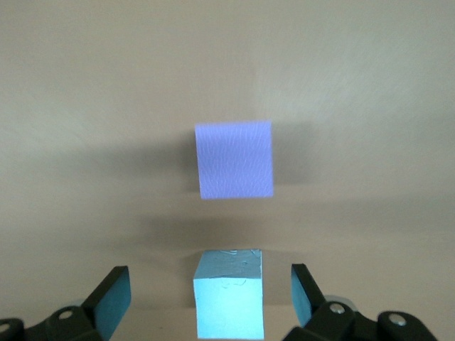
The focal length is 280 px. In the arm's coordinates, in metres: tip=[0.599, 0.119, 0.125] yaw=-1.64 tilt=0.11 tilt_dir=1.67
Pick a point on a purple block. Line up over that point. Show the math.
Purple block: at (234, 160)
Going straight down, the gripper lands at: (231, 212)
Gap right in the picture ≈ 0.010 m
Gap up in the picture ≈ 0.060 m
Picture right, in the arm's axes = (cos(yaw), sin(yaw)) = (cos(-1.64), sin(-1.64)) = (-0.069, -0.998)
Picture up, in the arm's axes = (-sin(yaw), cos(yaw)) = (0.998, -0.069)
Move = gap right × picture right + gap up × picture up = 0.010 × (-0.069, -0.998) + 0.060 × (0.998, -0.069) = (0.059, -0.014) m
Goal = tip + move = (0.599, 0.119) + (0.059, -0.014) = (0.658, 0.105) m
Length of the move = √(0.059² + (-0.014)²) = 0.061 m
Lined up before the move (within 0.02 m)? 0.061 ≥ 0.02, so no
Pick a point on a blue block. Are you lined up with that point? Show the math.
Blue block: at (229, 294)
Going straight down, the gripper lands at: (231, 212)
Gap right in the picture ≈ 0.004 m
Gap up in the picture ≈ -0.053 m
Picture right, in the arm's axes = (cos(yaw), sin(yaw)) = (cos(-1.64), sin(-1.64)) = (-0.069, -0.998)
Picture up, in the arm's axes = (-sin(yaw), cos(yaw)) = (0.998, -0.069)
Move = gap right × picture right + gap up × picture up = 0.004 × (-0.069, -0.998) + (-0.053) × (0.998, -0.069) = (-0.053, 0.000) m
Goal = tip + move = (0.599, 0.119) + (-0.053, 0.000) = (0.546, 0.119) m
Length of the move = √((-0.053)² + 0.000²) = 0.053 m
Lined up (within 0.02 m)? 0.053 ≥ 0.02, so no
